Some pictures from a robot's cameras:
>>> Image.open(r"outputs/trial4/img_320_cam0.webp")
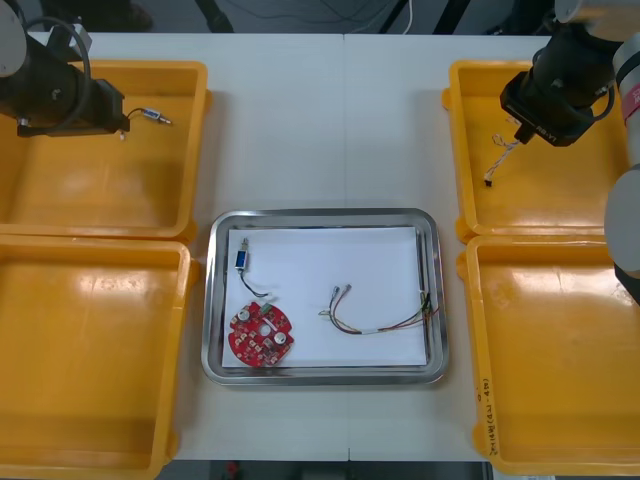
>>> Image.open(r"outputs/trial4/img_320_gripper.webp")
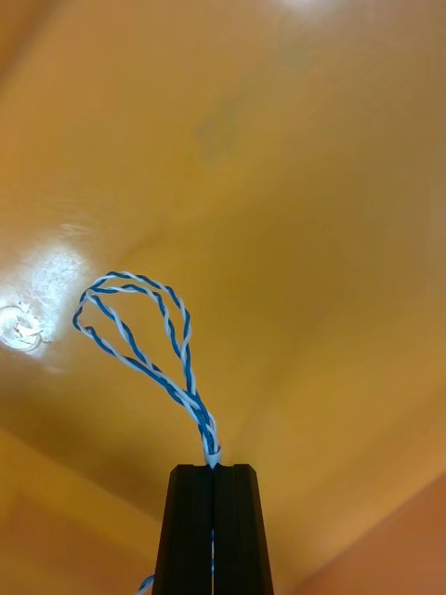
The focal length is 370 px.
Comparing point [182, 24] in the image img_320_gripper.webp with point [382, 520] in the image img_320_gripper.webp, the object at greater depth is point [382, 520] in the image img_320_gripper.webp.
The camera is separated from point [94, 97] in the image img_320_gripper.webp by 0.127 meters.
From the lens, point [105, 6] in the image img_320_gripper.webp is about 0.119 meters away.
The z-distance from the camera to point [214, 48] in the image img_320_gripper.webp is 0.125 meters.
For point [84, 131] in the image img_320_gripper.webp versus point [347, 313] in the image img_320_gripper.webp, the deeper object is point [347, 313] in the image img_320_gripper.webp.
